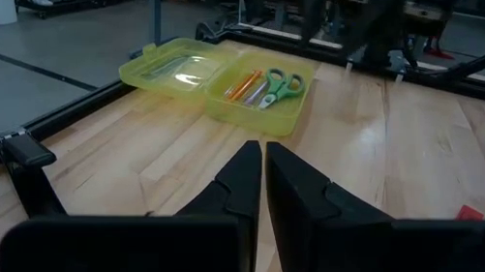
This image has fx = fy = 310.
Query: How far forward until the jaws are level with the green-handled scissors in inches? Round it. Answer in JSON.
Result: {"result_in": 16}
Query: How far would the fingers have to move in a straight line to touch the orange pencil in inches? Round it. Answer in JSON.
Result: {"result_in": 16}
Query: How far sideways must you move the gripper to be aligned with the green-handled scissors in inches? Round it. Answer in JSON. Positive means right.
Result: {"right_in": 2}
